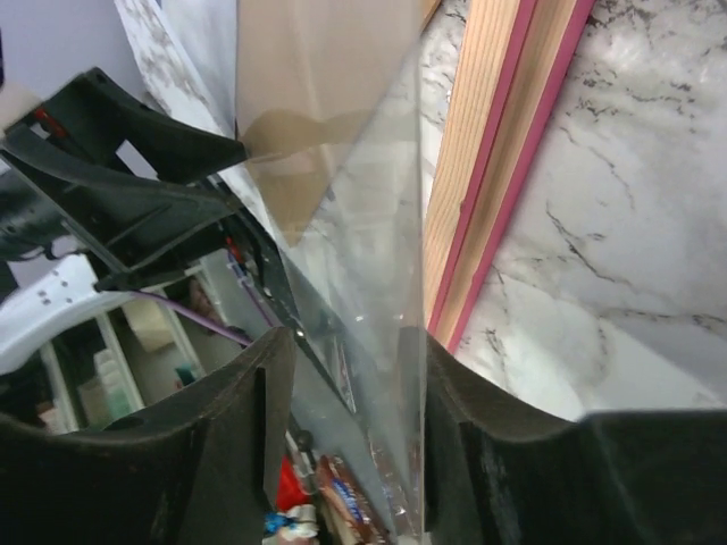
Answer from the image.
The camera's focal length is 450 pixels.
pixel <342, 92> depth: 20.0 cm
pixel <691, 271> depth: 11.1 cm
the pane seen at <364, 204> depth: 23.6 cm
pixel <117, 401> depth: 206.4 cm
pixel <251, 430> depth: 8.4 cm
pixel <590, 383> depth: 15.8 cm
